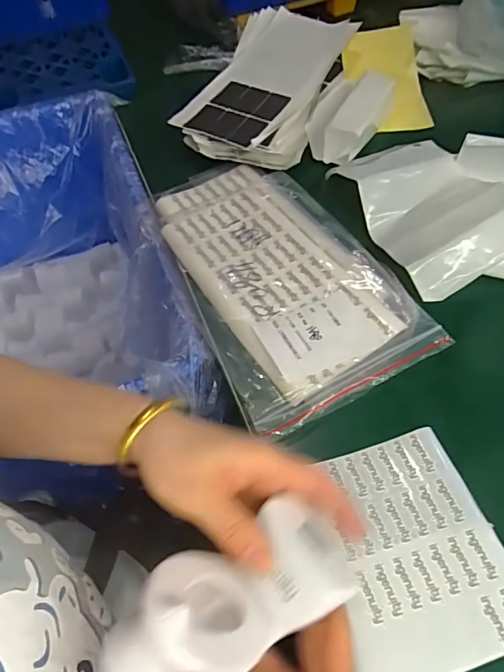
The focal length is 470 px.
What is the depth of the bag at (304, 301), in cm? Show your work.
Opposite edges: (217, 167), (347, 403)
Actual size ≈ 27.9 cm
Size in pixels = √((347 − 217)² + (403 − 167)²) = 269 px
Distance from the camera = focal length × actual size ÷ size in pixels = 470 × 27.9 ÷ 269 = 48.7 cm
